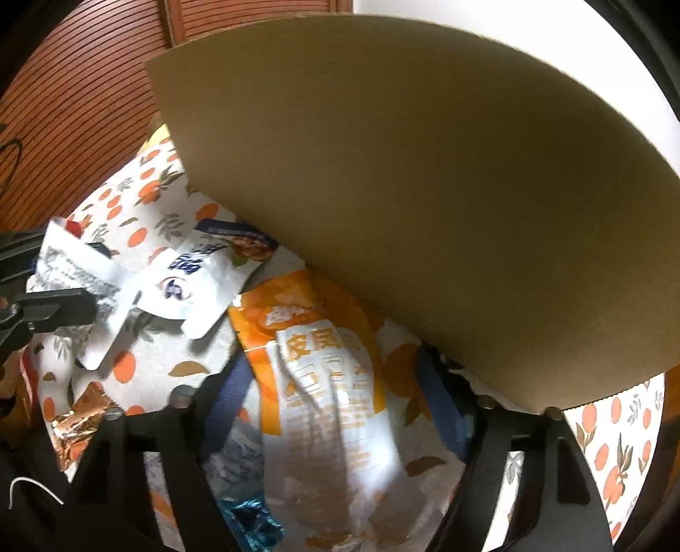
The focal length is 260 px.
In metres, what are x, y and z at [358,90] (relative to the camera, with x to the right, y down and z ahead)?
(0.006, -0.045, 0.049)

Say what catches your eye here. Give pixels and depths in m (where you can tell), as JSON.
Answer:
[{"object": "blue wrapper", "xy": [251, 518]}, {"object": "box wall", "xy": [425, 191], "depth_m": 0.061}, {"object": "copper foil wrapper", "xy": [77, 421]}]

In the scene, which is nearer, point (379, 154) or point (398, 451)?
point (379, 154)

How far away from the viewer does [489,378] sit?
0.106 meters

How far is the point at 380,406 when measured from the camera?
106mm

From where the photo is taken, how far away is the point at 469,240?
62 mm

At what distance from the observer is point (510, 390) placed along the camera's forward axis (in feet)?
0.323

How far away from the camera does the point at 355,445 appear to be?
0.090 m

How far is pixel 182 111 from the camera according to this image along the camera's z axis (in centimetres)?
10.8

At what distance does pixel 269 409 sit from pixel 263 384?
0.039 feet

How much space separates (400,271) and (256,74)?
0.086 metres

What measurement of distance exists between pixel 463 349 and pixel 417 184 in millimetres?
80

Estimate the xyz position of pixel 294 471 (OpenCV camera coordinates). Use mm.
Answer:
(-16, 79, 87)

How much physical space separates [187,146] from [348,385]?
0.175 m

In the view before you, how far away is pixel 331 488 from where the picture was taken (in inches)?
3.27

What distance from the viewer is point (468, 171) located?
0.048 metres

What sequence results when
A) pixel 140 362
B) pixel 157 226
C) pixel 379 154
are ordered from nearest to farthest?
pixel 379 154, pixel 140 362, pixel 157 226

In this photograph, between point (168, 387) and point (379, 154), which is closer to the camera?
point (379, 154)
